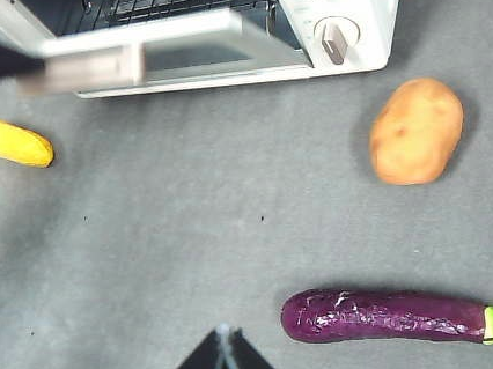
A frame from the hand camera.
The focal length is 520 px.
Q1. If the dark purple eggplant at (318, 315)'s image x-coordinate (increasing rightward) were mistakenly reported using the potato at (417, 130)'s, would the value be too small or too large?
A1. Too large.

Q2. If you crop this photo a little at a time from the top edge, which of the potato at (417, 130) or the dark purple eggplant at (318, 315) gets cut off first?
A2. The potato.

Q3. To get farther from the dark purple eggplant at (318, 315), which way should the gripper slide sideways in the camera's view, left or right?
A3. Left.

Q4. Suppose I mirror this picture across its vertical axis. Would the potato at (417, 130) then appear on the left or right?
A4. Left.

